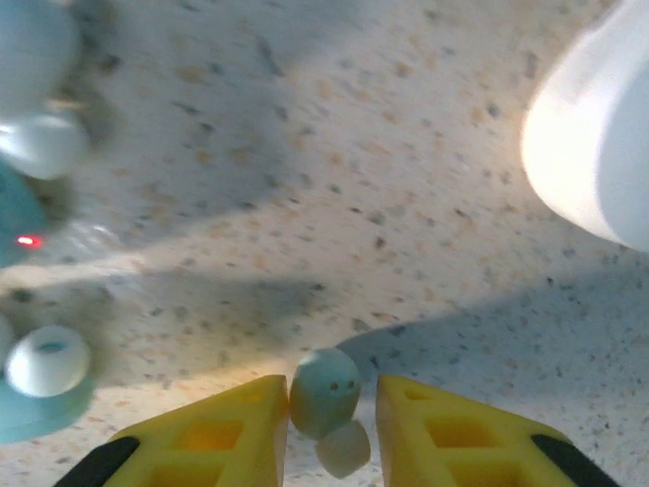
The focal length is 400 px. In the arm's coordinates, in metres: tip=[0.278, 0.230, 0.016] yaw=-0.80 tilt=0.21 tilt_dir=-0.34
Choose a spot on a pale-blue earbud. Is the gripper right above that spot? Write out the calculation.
Pale-blue earbud: at (322, 388)
Where the gripper would land: (331, 395)
Gap right in the picture ≈ -0.003 m
Gap up in the picture ≈ 0.007 m
Picture right, in the arm's axes = (cos(yaw), sin(yaw)) = (cos(-0.80), sin(-0.80)) = (0.697, -0.717)
Picture up, in the arm's axes = (-sin(yaw), cos(yaw)) = (0.717, 0.697)
Move = gap right * picture right + gap up * picture up = -0.003 * (0.697, -0.717) + 0.007 * (0.717, 0.697) = (0.003, 0.007) m
New position = tip + move = (0.278, 0.230) + (0.003, 0.007) = (0.281, 0.237) m
Distance to move = sqrt(0.003^2 + 0.007^2) = 0.008 m
Lined up (within 0.02 m)? 0.008 < 0.02, so yes
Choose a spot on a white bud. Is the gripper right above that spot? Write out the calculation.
White bud: at (46, 359)
Where the gripper would land: (331, 395)
Gap right in the picture ≈ -0.053 m
Gap up in the picture ≈ 0.023 m
Picture right, in the arm's axes = (cos(yaw), sin(yaw)) = (cos(-0.80), sin(-0.80)) = (0.697, -0.717)
Picture up, in the arm's axes = (-sin(yaw), cos(yaw)) = (0.717, 0.697)
Move = gap right * picture right + gap up * picture up = -0.053 * (0.697, -0.717) + 0.023 * (0.717, 0.697) = (-0.020, 0.054) m
New position = tip + move = (0.278, 0.230) + (-0.020, 0.054) = (0.258, 0.284) m
Distance to move = sqrt((-0.020)^2 + 0.054^2) = 0.058 m
Lined up (within 0.02 m)? 0.058 >= 0.02, so no
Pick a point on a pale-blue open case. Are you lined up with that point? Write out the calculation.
Pale-blue open case: at (25, 411)
Where the gripper would land: (331, 395)
Gap right in the picture ≈ -0.059 m
Gap up in the picture ≈ 0.013 m (measured in the arm's xy plane; from this camera angle, the point appears below the landing spot)
Picture right, in the arm's axes = (cos(yaw), sin(yaw)) = (cos(-0.80), sin(-0.80)) = (0.697, -0.717)
Picture up, in the arm's axes = (-sin(yaw), cos(yaw)) = (0.717, 0.697)
Move = gap right * picture right + gap up * picture up = -0.059 * (0.697, -0.717) + 0.013 * (0.717, 0.697) = (-0.032, 0.051) m
New position = tip + move = (0.278, 0.230) + (-0.032, 0.051) = (0.246, 0.281) m
Distance to move = sqrt((-0.032)^2 + 0.051^2) = 0.060 m
Lined up (within 0.02 m)? 0.060 >= 0.02, so no
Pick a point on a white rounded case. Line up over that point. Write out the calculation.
White rounded case: at (598, 152)
Where the gripper would land: (331, 395)
Gap right in the picture ≈ 0.039 m
Gap up in the picture ≈ 0.057 m
Picture right, in the arm's axes = (cos(yaw), sin(yaw)) = (cos(-0.80), sin(-0.80)) = (0.697, -0.717)
Picture up, in the arm's axes = (-sin(yaw), cos(yaw)) = (0.717, 0.697)
Move = gap right * picture right + gap up * picture up = 0.039 * (0.697, -0.717) + 0.057 * (0.717, 0.697) = (0.068, 0.012) m
New position = tip + move = (0.278, 0.230) + (0.068, 0.012) = (0.346, 0.242) m
Distance to move = sqrt(0.068^2 + 0.012^2) = 0.069 m
Already lined up (within 0.02 m)? 0.069 >= 0.02, so no
